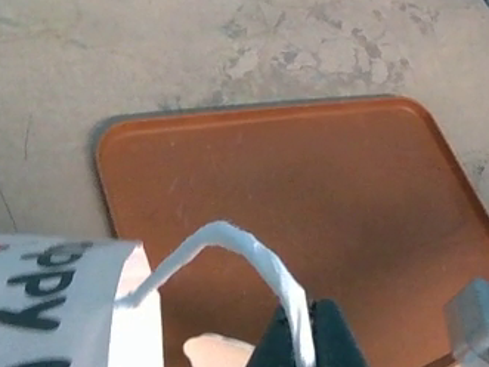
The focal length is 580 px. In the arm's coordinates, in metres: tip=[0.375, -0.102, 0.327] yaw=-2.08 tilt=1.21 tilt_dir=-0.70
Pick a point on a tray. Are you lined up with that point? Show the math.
Tray: at (300, 191)
Spot straight below the gripper: below the picture
Gap right in the picture ~ 0.146 m
Gap up in the picture ~ 0.255 m
Picture right, in the arm's axes = (cos(yaw), sin(yaw)) = (cos(-2.08), sin(-2.08)) = (-0.487, -0.873)
Picture up, in the arm's axes = (-sin(yaw), cos(yaw)) = (0.873, -0.487)
Move = gap right * picture right + gap up * picture up = 0.146 * (-0.487, -0.873) + 0.255 * (0.873, -0.487) = (0.152, -0.252) m
Target = tip + move = (0.375, -0.102) + (0.152, -0.252) = (0.527, -0.354) m
Distance to move = sqrt(0.152**2 + (-0.252)**2) = 0.294 m
Lined up (within 0.02 m)? 0.294 >= 0.02, so no
